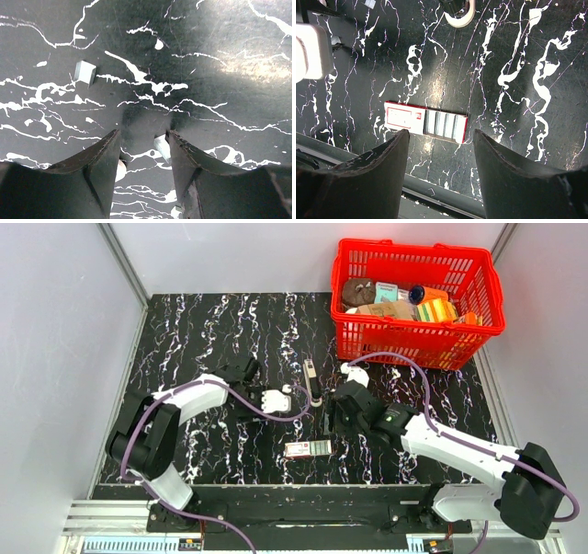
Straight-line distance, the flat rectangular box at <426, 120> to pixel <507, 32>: 6 in.
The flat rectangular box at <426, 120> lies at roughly 10 in from the camera.
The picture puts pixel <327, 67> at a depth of 6 in.
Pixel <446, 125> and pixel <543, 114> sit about 5 in from each other.
